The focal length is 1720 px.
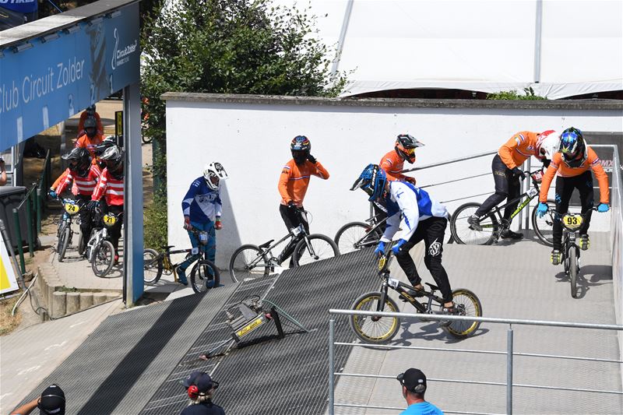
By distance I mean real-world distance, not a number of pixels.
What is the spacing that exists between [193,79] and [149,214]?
10.3 feet

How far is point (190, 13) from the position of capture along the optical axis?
29.1 meters

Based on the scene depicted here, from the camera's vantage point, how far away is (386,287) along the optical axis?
58.2ft

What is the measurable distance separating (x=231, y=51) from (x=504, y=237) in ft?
21.6

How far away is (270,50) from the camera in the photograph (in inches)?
1149

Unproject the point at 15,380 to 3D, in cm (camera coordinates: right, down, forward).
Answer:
(-373, 217, 2165)

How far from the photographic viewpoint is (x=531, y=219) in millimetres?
24269

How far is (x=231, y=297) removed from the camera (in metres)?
22.9

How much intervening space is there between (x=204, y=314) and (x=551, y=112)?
6782 mm

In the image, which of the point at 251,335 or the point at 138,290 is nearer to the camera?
the point at 251,335

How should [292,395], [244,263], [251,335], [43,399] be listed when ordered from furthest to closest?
[244,263] → [251,335] → [292,395] → [43,399]

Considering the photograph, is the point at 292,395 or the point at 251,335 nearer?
the point at 292,395

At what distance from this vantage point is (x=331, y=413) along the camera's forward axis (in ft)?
48.8

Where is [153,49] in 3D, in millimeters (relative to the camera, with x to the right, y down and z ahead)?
(-2727, -2721, 29640)

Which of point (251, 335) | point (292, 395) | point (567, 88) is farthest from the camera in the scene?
point (567, 88)

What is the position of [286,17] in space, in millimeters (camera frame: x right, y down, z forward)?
(-556, -4310, 39062)

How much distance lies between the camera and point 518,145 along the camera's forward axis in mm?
22533

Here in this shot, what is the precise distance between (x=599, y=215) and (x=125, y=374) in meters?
8.86

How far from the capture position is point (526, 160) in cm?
2457

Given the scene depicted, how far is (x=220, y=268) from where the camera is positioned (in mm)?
27492

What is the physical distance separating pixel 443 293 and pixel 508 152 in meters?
5.28

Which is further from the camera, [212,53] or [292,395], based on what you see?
[212,53]

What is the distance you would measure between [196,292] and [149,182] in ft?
55.2
